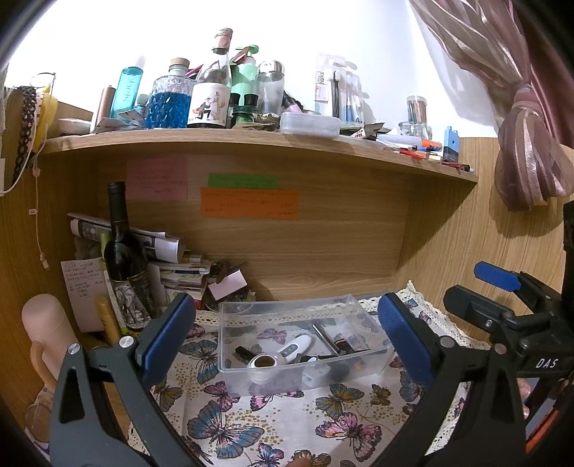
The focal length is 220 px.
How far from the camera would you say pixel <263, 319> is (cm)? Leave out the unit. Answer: 41.9
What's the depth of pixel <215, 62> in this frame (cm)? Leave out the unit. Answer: 22.1
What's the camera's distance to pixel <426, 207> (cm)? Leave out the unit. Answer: 47.4
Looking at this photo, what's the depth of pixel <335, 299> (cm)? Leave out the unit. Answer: 41.6
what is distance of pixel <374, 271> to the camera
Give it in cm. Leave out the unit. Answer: 57.2
